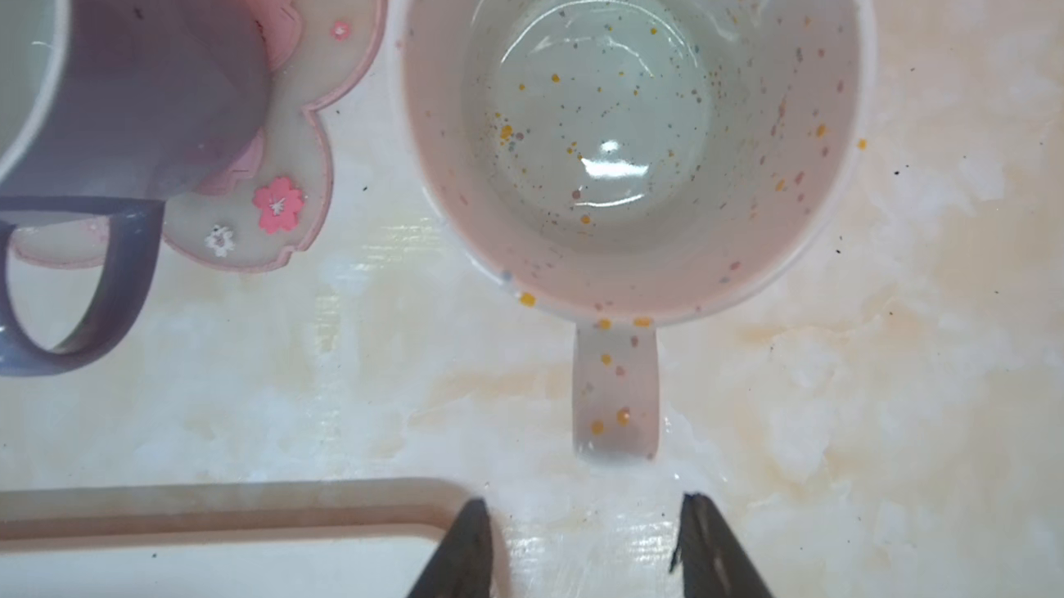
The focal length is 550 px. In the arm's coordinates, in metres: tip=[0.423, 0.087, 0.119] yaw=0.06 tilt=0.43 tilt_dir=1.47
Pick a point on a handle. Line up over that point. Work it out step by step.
Handle: at (612, 354)
Spot straight below the gripper: (561, 356)
Offset right in the image ≈ 0.007 m
Offset up in the image ≈ 0.025 m
Image right, in the arm's axes = (cos(yaw), sin(yaw)) = (cos(0.06), sin(0.06)) = (0.998, 0.060)
Image up, in the arm's axes = (-sin(yaw), cos(yaw)) = (-0.060, 0.998)
Move = offset right × image right + offset up × image up = 0.007 × (0.998, 0.060) + 0.025 × (-0.060, 0.998) = (0.005, 0.025) m
New position = tip + move = (0.423, 0.087) + (0.005, 0.025) = (0.428, 0.112) m
Length of the move = √(0.005² + 0.025²) = 0.025 m
Lined up to begin with (within 0.02 m)? 0.025 ≥ 0.02, so no
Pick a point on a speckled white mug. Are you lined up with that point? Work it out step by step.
Speckled white mug: at (634, 27)
Spot straight below the gripper: (561, 356)
Offset right in the image ≈ 0.025 m
Offset up in the image ≈ 0.112 m
Image right, in the arm's axes = (cos(yaw), sin(yaw)) = (cos(0.06), sin(0.06)) = (0.998, 0.060)
Image up, in the arm's axes = (-sin(yaw), cos(yaw)) = (-0.060, 0.998)
Move = offset right × image right + offset up × image up = 0.025 × (0.998, 0.060) + 0.112 × (-0.060, 0.998) = (0.018, 0.113) m
New position = tip + move = (0.423, 0.087) + (0.018, 0.113) = (0.441, 0.200) m
Length of the move = √(0.018² + 0.113²) = 0.114 m
Lined up (within 0.02 m)? 0.114 ≥ 0.02, so no
